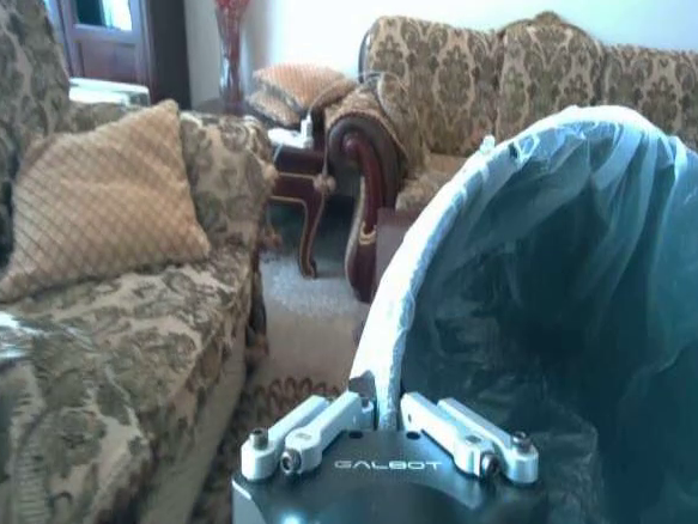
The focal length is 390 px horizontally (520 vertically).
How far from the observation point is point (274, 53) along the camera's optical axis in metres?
2.393

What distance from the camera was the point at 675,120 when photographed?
1.966 meters

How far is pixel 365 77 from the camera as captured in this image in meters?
2.114

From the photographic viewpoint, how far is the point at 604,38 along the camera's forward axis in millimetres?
2195

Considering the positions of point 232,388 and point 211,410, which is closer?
point 211,410

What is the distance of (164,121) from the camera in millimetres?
1146

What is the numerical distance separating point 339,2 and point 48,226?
1865 millimetres

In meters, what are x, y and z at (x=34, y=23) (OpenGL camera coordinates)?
(-0.911, 0.518, -1.121)

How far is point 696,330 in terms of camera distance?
0.696 ft

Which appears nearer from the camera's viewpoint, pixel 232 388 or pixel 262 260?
pixel 232 388

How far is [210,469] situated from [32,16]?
1095 millimetres

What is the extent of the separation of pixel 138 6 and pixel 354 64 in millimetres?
1189

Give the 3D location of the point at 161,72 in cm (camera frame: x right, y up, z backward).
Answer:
(-105.6, 80.0, -216.9)

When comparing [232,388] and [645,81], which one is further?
[645,81]

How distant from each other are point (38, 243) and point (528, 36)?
2.187 meters

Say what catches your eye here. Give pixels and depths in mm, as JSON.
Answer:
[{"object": "bin", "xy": [566, 303], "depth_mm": 251}]

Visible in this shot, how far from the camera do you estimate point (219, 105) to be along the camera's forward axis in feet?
7.369

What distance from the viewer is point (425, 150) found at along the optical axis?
5.980 ft
